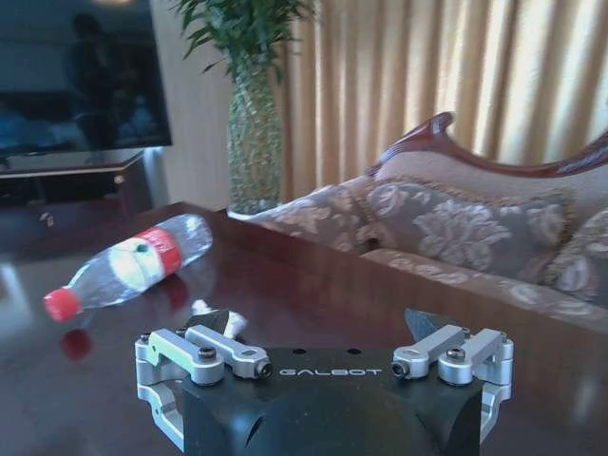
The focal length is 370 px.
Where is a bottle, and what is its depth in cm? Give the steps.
Position in the image: (134, 267)
Endpoints: (115, 244), (140, 294)
Size in the image = sqrt((140 - 115)^2 + (294 - 244)^2) = 56 px
Real size ≈ 6.5 cm
Distance from the camera = focal length * real size / size in the image = 370 * 6.5 / 56 = 42.9 cm
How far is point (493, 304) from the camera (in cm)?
39.8
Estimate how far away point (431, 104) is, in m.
2.082
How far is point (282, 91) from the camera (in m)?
2.654
